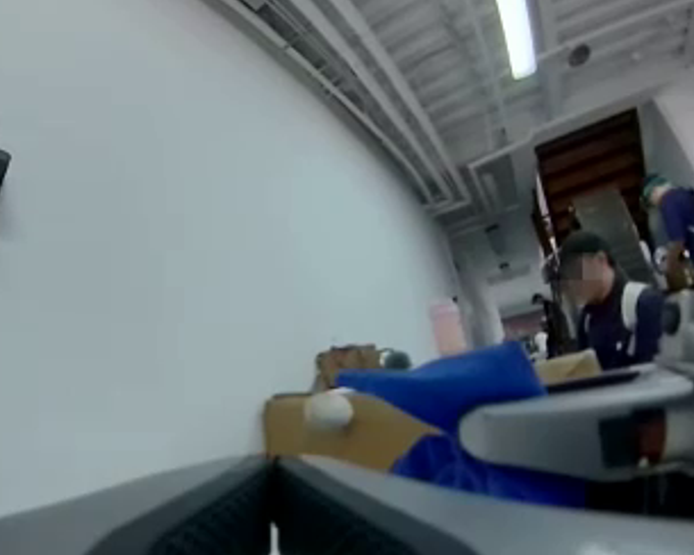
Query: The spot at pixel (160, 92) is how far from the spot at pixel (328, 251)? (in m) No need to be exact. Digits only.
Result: 1.0
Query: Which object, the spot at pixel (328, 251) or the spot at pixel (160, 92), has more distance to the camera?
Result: spot at pixel (328, 251)
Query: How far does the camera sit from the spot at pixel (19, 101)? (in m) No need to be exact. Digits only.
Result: 0.5
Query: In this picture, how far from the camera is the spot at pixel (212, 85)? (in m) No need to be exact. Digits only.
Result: 1.2
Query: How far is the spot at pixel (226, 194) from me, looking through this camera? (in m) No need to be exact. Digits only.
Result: 1.1
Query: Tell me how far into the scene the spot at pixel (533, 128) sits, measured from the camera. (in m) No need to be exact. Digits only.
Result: 3.5
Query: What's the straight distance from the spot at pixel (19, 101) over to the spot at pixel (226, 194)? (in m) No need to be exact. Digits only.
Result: 0.7
